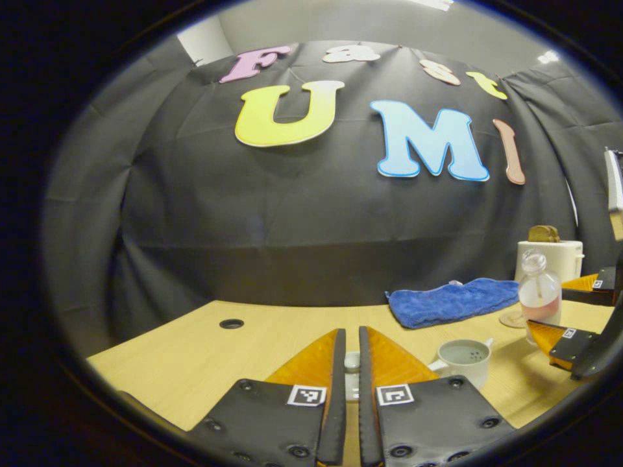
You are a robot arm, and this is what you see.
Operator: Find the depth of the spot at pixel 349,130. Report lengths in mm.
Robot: 533 mm.
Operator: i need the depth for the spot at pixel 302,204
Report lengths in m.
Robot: Roughly 0.528 m from the viewpoint.
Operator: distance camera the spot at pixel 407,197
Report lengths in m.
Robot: About 0.508 m.
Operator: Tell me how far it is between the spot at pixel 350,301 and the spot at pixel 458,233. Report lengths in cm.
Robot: 38.3 cm or so.
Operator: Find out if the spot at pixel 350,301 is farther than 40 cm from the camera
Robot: yes
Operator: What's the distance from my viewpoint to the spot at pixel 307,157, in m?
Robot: 0.534 m from the camera.
